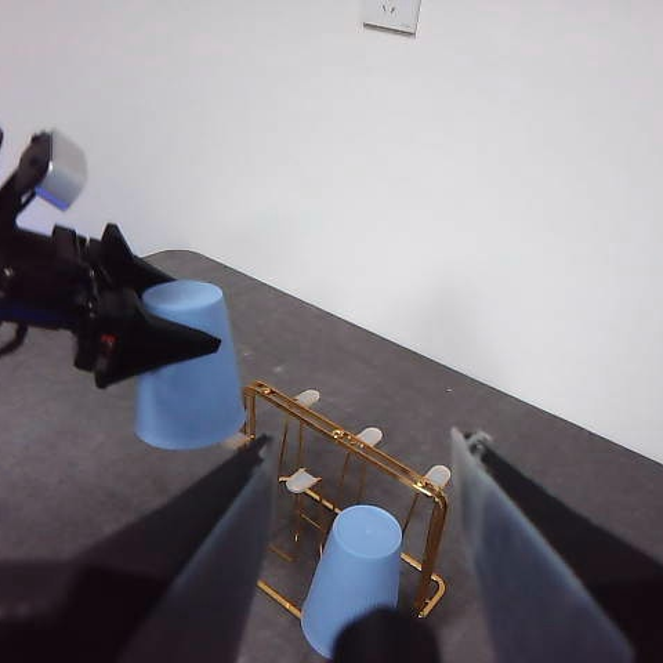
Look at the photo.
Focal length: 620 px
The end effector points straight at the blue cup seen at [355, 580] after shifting 0.016 meters left and 0.281 meters down.
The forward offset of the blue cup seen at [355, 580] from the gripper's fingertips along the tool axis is 0.261 meters.
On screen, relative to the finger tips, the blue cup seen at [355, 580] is lower.
